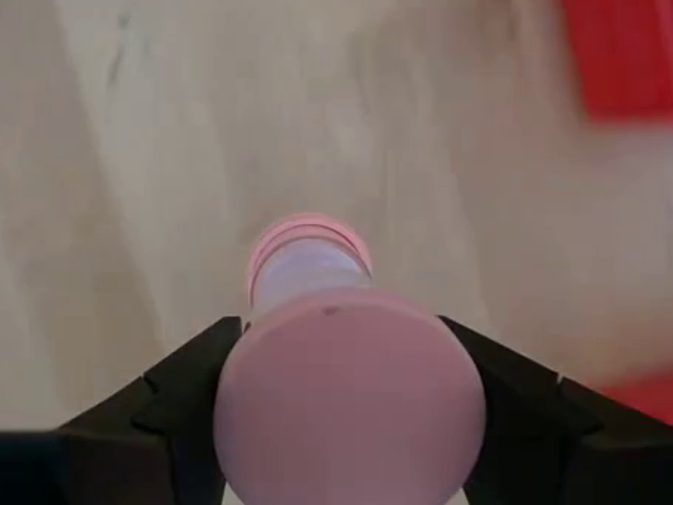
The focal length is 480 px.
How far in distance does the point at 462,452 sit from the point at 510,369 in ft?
0.051

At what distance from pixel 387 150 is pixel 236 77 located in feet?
0.228

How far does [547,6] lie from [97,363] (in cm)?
24.5

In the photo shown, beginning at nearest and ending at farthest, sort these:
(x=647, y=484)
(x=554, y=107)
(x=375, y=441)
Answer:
(x=647, y=484), (x=375, y=441), (x=554, y=107)

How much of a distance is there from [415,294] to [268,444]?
0.496ft

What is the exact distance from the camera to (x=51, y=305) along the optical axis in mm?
182

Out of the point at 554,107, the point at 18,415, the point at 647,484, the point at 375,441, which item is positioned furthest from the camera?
the point at 554,107

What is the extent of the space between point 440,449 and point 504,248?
161 mm

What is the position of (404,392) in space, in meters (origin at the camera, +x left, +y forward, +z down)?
(-0.010, 0.072, 0.021)

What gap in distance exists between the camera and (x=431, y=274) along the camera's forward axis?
21.5 centimetres

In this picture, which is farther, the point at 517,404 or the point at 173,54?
the point at 173,54

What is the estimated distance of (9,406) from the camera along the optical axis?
181mm

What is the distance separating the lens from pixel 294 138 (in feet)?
0.655

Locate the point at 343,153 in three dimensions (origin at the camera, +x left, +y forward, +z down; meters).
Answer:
(-0.003, 0.204, -0.042)

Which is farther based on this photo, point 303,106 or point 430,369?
point 303,106

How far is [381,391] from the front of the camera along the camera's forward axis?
0.233 ft

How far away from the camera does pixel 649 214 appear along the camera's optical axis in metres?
0.235

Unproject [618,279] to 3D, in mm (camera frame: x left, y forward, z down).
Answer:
(-128, 233, 13)

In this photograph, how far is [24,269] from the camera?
0.590ft

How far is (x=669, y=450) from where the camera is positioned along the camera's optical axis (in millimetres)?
49

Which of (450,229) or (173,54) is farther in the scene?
(450,229)

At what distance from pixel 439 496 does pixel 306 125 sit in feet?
0.515

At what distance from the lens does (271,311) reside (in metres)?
0.072
